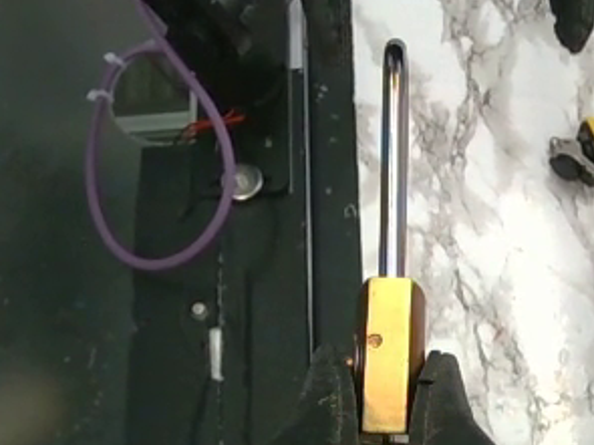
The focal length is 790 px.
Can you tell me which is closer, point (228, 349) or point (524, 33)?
point (228, 349)

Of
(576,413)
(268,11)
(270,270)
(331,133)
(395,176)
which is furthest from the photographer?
(331,133)

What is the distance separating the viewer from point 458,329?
0.530 m

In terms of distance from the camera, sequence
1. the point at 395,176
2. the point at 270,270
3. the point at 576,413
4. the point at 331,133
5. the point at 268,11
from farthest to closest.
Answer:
the point at 331,133
the point at 270,270
the point at 268,11
the point at 576,413
the point at 395,176

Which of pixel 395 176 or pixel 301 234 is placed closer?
pixel 395 176

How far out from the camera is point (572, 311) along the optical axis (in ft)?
1.704

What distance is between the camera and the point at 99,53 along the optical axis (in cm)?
67.8

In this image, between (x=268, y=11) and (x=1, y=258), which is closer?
(x=268, y=11)

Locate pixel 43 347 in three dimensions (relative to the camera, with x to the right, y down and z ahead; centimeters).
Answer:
(-17.4, 8.8, 58.0)

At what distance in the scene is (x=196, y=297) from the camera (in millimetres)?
574

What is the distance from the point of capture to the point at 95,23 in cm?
69.2

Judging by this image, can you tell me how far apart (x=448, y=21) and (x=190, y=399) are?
0.352m

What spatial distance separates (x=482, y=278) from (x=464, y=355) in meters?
0.057

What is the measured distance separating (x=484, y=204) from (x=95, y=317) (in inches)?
11.30

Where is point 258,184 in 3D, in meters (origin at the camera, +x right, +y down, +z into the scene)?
(-0.026, -0.028, 0.597)

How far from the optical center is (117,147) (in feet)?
2.086

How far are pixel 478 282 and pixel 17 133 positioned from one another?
1.232 ft

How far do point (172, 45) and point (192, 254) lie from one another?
0.460 ft

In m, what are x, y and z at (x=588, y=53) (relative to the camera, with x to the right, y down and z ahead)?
(0.228, -0.134, 0.599)

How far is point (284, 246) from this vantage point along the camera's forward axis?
1.901 feet

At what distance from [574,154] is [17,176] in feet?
1.369

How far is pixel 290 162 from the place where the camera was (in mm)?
601

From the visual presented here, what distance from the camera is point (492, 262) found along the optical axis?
0.545m
